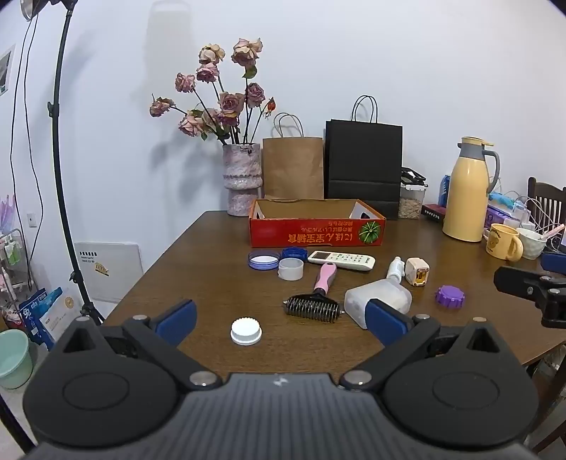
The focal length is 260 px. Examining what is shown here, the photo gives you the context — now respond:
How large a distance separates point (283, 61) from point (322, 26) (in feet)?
0.697

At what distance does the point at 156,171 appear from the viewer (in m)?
0.922

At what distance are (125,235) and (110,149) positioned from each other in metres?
0.381

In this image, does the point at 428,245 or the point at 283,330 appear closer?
the point at 283,330

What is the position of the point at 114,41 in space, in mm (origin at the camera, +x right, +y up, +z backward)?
(-713, 824, -713)

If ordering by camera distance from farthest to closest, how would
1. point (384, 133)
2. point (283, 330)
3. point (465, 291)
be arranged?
point (384, 133), point (465, 291), point (283, 330)

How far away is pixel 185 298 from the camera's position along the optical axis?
40.8 centimetres

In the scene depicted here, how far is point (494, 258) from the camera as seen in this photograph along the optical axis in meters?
0.536

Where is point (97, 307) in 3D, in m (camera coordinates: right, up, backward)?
(-1.006, -0.390, -1.146)

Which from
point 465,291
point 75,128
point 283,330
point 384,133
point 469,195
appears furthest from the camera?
point 75,128

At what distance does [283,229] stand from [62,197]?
2.309 ft

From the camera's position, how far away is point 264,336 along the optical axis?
0.329 m

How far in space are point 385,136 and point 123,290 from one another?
4.223ft

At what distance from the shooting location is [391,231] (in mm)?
731

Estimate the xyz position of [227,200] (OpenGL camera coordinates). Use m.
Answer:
(-0.200, 0.132, -0.958)

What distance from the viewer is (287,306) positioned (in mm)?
369

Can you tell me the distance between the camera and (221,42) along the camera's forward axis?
75.2cm

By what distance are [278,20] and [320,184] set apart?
0.643 metres

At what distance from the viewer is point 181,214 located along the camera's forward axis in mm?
979

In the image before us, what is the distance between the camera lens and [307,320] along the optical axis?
36.0 centimetres

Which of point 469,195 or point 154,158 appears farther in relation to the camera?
point 154,158

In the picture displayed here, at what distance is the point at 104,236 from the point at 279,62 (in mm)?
1036

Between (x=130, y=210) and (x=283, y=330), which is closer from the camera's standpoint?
(x=283, y=330)
